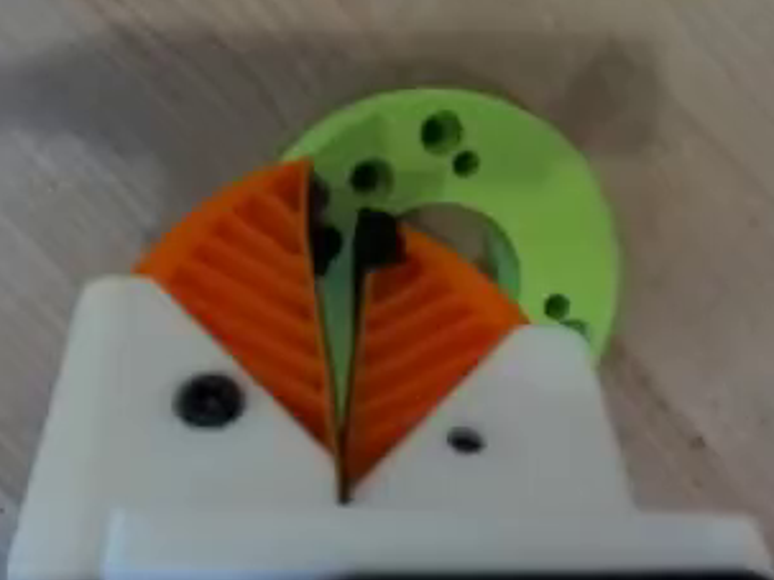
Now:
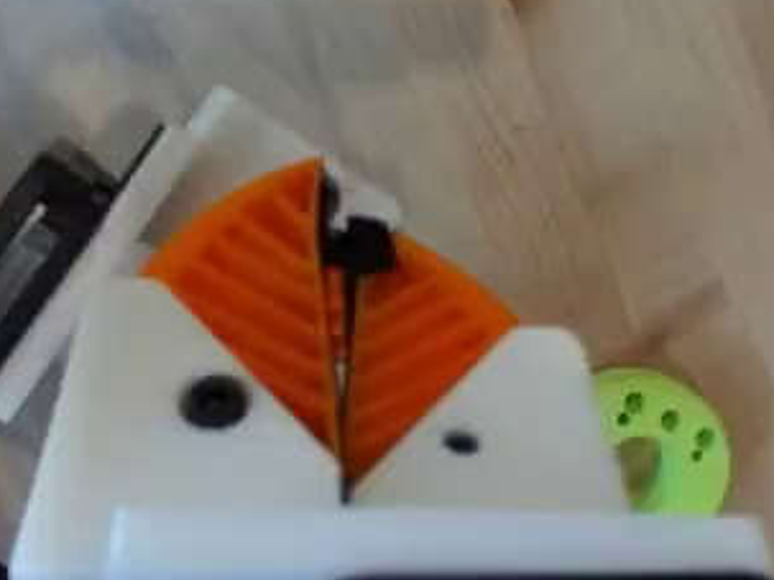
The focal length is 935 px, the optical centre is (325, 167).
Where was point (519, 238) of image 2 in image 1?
[215, 64]
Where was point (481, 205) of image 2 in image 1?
[121, 22]
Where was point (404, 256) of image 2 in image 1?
on the gripper
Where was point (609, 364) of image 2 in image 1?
[459, 243]
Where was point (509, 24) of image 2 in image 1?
out of view
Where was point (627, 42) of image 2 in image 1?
out of view
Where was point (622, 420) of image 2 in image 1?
hidden
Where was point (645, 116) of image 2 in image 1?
out of view
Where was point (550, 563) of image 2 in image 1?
on the gripper
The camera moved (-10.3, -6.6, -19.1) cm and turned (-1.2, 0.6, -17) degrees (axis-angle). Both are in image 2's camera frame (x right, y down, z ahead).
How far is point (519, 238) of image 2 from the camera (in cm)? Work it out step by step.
Same point in image 1: (215, 64)
Lens distortion: small
With the camera's turn undone = (215, 64) rotated by (1.2, -0.6, 17) degrees = (243, 15)
Shift in x = 243 - 519 = -276 px
Pixels from centre = 243 - 325 = -82 px
Depth = (focal length × move right - pixels from centre × move ahead) / shift = (935 × (-10.3) - (-82) × (-19.1)) / (-276) = (-9630.5 - 1566.2) / (-276) = -11196.7 / (-276) = 40.6 cm
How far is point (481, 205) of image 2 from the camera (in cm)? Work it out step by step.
Same point in image 1: (121, 22)
Lens distortion: small
With the camera's turn undone = (121, 22) rotated by (1.2, -0.6, 17) degrees = (165, -53)
Shift in x = 165 - 481 = -316 px
Pixels from centre = 165 - 325 = -160 px
Depth = (focal length × move right - pixels from centre × move ahead) / shift = (935 × (-10.3) - (-160) × (-19.1)) / (-316) = (-9630.5 - 3056) / (-316) = -12686.5 / (-316) = 40.1 cm
